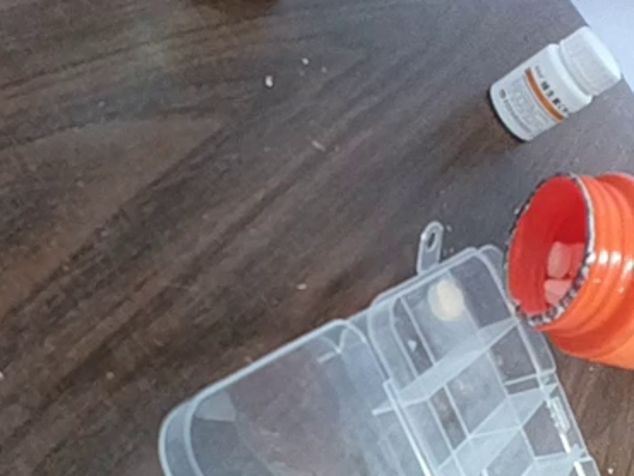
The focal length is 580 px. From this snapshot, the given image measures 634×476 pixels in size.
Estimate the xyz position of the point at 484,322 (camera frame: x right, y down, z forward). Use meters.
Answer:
(0.051, 0.025, 0.169)

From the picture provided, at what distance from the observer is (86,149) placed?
126 mm

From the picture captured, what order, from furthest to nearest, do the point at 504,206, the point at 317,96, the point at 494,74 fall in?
the point at 494,74
the point at 504,206
the point at 317,96

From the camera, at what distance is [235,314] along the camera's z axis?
133mm

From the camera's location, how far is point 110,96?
0.137 meters

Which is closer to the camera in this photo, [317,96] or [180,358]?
[180,358]

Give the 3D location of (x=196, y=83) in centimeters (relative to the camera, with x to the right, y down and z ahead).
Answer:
(-3.3, -4.4, 15.6)

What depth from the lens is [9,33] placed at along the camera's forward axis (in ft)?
0.414

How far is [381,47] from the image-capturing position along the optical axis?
0.224m

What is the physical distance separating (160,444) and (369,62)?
15.9 cm

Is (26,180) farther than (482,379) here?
No

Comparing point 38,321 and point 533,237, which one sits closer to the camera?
point 38,321

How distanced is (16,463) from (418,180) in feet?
0.509

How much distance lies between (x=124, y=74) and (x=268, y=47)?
2.19 inches

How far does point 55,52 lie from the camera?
0.132 m

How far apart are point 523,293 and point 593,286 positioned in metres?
0.021

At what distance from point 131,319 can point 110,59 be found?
0.071 metres

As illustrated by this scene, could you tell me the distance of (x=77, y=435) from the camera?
99 mm

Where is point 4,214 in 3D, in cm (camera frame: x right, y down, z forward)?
(-6.5, -0.6, 10.8)

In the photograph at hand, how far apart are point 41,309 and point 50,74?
6.1 cm

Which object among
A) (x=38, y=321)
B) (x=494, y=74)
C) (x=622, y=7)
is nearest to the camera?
(x=38, y=321)

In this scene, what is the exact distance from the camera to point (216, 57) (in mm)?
165

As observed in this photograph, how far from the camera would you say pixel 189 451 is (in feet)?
0.365
